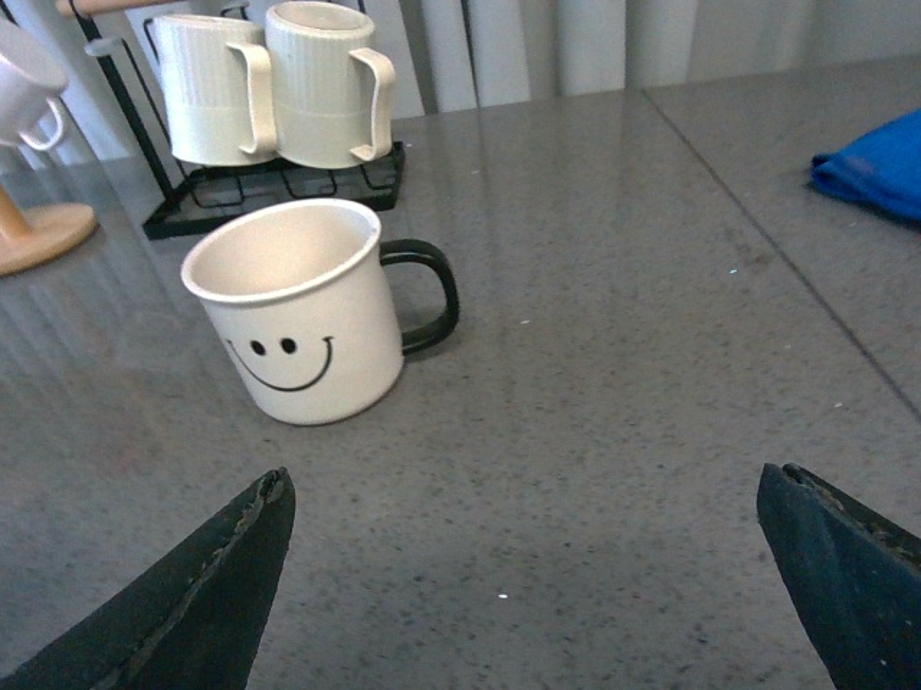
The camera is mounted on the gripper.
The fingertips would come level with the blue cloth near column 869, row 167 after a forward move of 12.3 in.
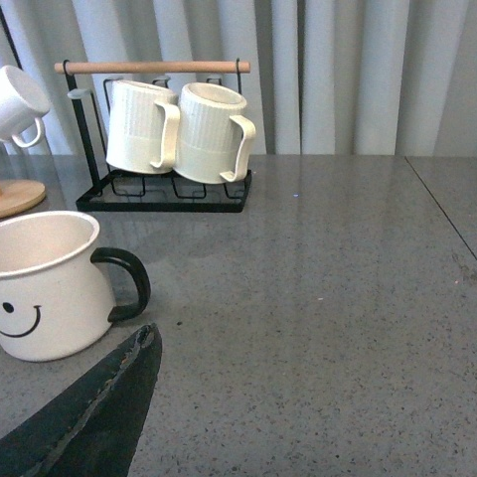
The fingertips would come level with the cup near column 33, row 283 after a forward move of 4.9 in.
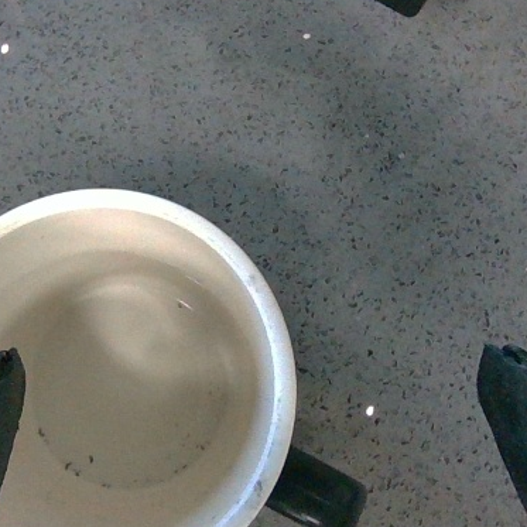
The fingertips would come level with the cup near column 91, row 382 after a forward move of 3.2 in.
